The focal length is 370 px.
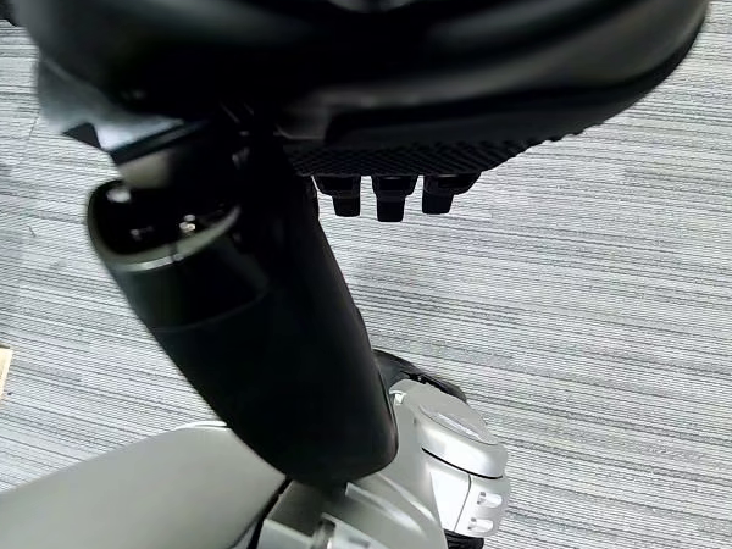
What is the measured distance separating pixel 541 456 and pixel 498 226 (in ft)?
1.193

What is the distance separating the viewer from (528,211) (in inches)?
24.08

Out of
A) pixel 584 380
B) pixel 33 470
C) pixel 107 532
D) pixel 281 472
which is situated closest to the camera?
pixel 107 532

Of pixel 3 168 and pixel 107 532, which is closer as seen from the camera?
pixel 107 532

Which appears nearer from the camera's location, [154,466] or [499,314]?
[154,466]

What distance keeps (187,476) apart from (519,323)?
0.568m

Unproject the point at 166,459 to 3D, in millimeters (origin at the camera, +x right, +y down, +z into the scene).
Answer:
(-46, 42, 83)

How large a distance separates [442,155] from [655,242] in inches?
26.26

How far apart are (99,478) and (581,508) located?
64.8 cm

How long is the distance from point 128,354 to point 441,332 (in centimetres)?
58.2

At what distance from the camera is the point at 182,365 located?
0.199 ft

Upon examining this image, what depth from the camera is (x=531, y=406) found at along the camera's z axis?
548 mm

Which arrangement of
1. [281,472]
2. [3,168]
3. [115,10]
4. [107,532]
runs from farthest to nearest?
1. [3,168]
2. [281,472]
3. [107,532]
4. [115,10]

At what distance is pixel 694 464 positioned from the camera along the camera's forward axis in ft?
1.662

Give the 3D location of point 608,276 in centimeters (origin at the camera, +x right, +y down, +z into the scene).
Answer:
(37.6, 0.3, 56.9)

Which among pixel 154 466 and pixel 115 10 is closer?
pixel 115 10

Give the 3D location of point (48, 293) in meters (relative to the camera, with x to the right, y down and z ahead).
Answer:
(-0.652, 0.039, 0.758)

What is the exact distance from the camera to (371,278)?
635 mm

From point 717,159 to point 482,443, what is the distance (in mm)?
635

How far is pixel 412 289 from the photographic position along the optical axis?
2.033 ft

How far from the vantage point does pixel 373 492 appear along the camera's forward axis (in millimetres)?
128

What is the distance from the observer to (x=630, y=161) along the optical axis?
603mm

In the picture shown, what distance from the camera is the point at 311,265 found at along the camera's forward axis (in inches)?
2.47
